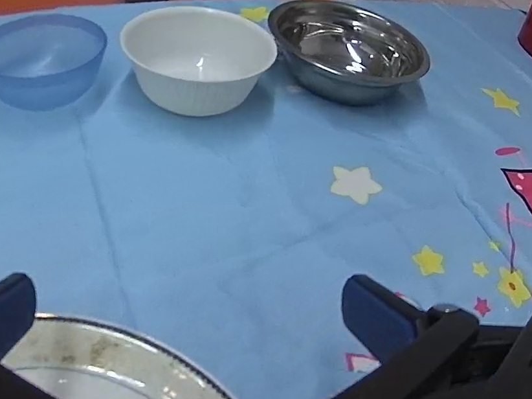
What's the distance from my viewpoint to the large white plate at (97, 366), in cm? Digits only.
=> 18.3
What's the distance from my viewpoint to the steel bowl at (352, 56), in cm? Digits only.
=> 42.1
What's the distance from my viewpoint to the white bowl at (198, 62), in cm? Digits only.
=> 40.0
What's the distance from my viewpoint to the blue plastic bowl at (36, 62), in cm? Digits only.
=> 38.6
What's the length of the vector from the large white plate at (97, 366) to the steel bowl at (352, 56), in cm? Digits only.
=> 35.0
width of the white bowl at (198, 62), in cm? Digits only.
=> 10.7
